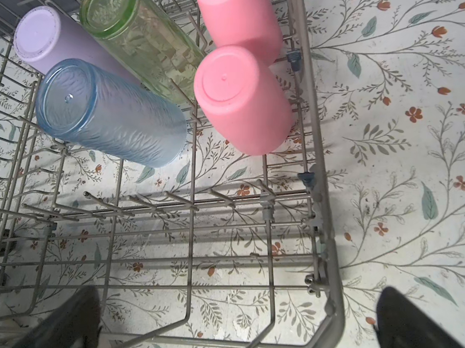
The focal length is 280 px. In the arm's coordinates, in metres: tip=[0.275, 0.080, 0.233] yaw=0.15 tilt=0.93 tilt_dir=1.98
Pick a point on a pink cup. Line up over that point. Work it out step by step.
Pink cup: at (240, 97)
Spot straight below the gripper: (305, 284)
Offset right in the picture ≈ -0.021 m
Offset up in the picture ≈ 0.127 m
Picture right, in the arm's axes = (cos(yaw), sin(yaw)) = (cos(0.15), sin(0.15)) = (0.989, 0.149)
Picture up, in the arm's axes = (-sin(yaw), cos(yaw)) = (-0.149, 0.989)
Move = offset right × picture right + offset up × picture up = -0.021 × (0.989, 0.149) + 0.127 × (-0.149, 0.989) = (-0.040, 0.122) m
New position = tip + move = (0.275, 0.080) + (-0.040, 0.122) = (0.235, 0.202) m
Length of the move = √((-0.040)² + 0.122²) = 0.128 m
Lined up already (within 0.02 m)? 0.128 ≥ 0.02, so no
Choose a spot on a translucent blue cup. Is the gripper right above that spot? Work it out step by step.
Translucent blue cup: at (99, 113)
Spot straight below the gripper: (305, 284)
Offset right in the picture ≈ -0.139 m
Offset up in the picture ≈ 0.125 m
Picture right, in the arm's axes = (cos(yaw), sin(yaw)) = (cos(0.15), sin(0.15)) = (0.989, 0.149)
Picture up, in the arm's axes = (-sin(yaw), cos(yaw)) = (-0.149, 0.989)
Move = offset right × picture right + offset up × picture up = -0.139 × (0.989, 0.149) + 0.125 × (-0.149, 0.989) = (-0.156, 0.103) m
New position = tip + move = (0.275, 0.080) + (-0.156, 0.103) = (0.119, 0.183) m
Length of the move = √((-0.156)² + 0.103²) = 0.187 m
Lined up (within 0.02 m)? 0.187 ≥ 0.02, so no
